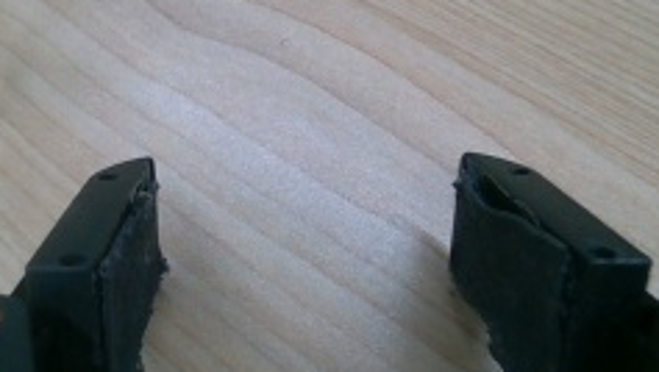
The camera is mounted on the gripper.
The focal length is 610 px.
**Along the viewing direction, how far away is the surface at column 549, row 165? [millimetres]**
around 125 mm

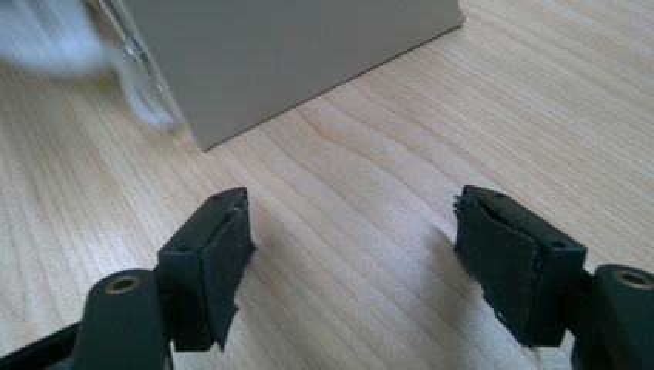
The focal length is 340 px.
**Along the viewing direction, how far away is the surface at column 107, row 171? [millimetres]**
around 121 mm

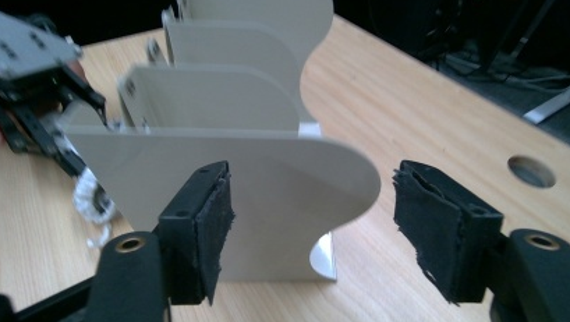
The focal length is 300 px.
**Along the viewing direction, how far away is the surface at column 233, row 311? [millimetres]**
around 235 mm

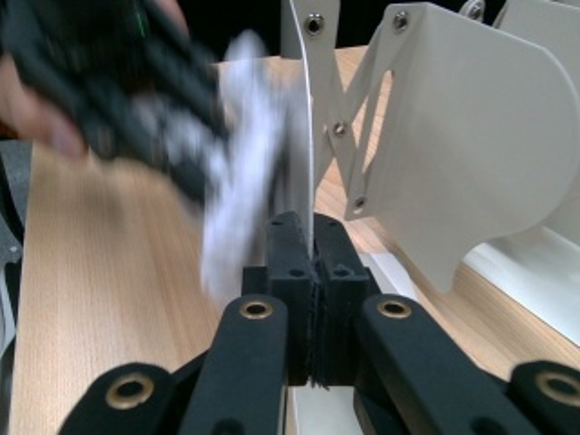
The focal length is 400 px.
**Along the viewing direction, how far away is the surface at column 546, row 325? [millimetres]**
around 247 mm

